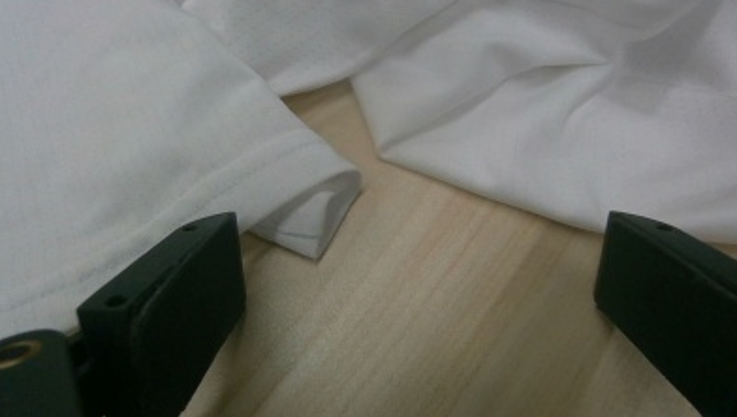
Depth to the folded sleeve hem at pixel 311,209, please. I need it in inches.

4.0 inches

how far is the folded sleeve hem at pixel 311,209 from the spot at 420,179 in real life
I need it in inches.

1.3 inches

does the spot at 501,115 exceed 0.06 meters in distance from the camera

yes

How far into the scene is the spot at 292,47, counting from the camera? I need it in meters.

0.121 meters

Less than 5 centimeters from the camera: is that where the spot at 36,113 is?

no

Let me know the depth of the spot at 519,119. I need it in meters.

0.119 meters

